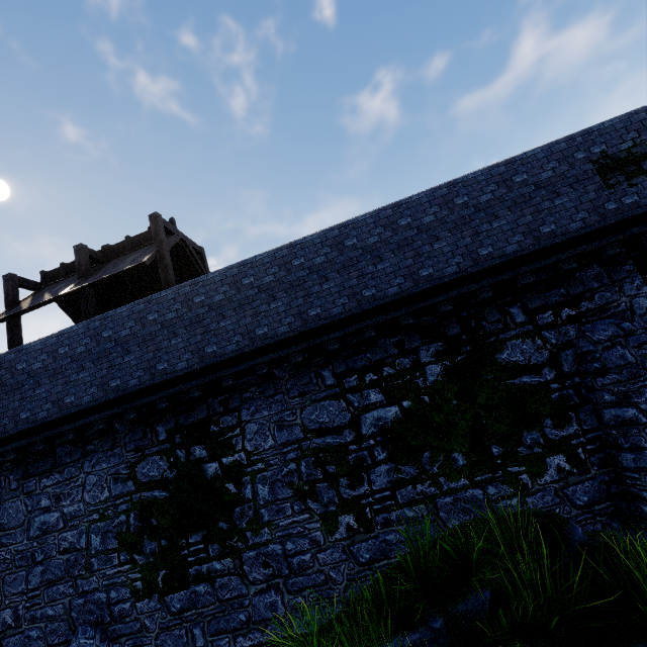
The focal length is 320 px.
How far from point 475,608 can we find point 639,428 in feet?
17.6

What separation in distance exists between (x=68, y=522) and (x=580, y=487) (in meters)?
13.2

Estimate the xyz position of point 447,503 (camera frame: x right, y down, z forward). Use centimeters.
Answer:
(288, 420, 753)

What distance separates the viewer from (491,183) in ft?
27.1

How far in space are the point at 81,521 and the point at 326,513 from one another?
22.9ft

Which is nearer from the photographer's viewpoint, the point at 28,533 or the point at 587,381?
the point at 587,381

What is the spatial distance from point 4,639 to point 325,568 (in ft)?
30.1

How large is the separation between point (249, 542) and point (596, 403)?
348 inches

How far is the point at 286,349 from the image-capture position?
852 centimetres

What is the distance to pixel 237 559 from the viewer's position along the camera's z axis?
812cm

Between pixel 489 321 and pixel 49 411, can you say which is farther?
pixel 49 411

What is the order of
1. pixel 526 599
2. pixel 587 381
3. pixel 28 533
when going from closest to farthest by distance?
pixel 526 599 → pixel 587 381 → pixel 28 533

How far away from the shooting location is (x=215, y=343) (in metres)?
8.80

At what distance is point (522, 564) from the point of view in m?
3.97

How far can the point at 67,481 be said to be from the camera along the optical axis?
9352 millimetres

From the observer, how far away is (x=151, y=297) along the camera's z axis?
30.9 ft

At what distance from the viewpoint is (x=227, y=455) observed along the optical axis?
866 cm

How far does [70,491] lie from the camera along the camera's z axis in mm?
9273

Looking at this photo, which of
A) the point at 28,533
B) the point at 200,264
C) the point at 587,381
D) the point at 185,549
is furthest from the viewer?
the point at 200,264

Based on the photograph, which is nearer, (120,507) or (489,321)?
(489,321)

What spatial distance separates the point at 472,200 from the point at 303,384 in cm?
642

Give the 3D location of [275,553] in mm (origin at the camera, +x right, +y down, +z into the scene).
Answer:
(-1186, 5682, 7992)

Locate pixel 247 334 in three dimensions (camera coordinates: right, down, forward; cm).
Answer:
(-205, 28, 868)
